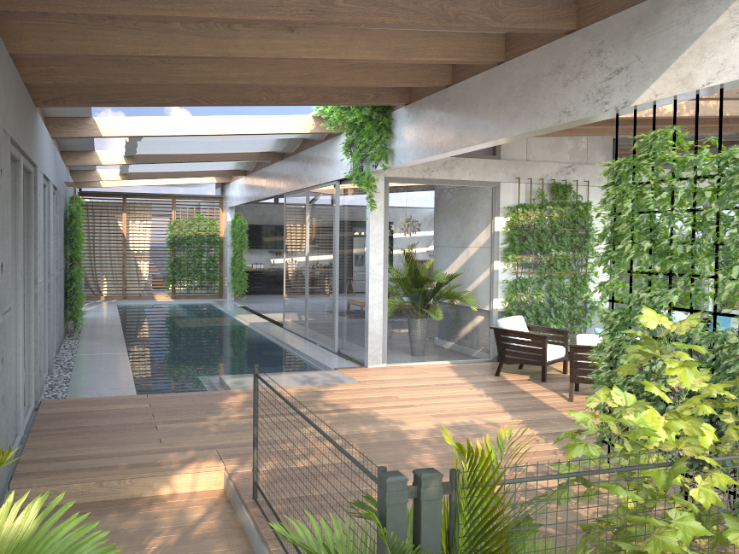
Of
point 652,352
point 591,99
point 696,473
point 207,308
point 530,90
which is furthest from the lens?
point 207,308

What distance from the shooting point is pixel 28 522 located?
91.3 inches

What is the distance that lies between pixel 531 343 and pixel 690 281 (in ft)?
15.9

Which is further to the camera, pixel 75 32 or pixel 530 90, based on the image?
pixel 530 90

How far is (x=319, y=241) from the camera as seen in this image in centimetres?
1293

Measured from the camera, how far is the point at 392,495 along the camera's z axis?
2.64m

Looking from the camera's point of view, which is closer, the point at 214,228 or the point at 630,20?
the point at 630,20

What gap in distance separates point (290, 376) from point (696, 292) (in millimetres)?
5963

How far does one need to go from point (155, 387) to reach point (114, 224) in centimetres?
1446

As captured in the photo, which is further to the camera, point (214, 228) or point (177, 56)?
point (214, 228)

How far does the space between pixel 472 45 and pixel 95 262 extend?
59.4ft

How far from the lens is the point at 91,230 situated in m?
22.4

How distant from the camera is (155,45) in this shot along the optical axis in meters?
5.93

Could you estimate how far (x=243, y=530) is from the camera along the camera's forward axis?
198 inches

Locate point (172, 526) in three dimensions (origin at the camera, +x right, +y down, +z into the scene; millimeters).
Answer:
(-1317, 1665, 5087)

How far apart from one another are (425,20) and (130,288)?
19144 mm

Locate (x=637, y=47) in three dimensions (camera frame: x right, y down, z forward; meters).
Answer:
(1.84, -1.58, 5.17)

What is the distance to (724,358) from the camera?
452 centimetres

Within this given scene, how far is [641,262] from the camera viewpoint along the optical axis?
5.30 meters

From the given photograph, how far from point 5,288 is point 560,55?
451cm

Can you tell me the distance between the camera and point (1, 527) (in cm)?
230

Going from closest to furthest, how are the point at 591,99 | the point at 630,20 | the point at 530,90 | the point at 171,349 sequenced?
1. the point at 630,20
2. the point at 591,99
3. the point at 530,90
4. the point at 171,349

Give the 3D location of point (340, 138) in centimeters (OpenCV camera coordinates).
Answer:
(-45, -214, 1170)
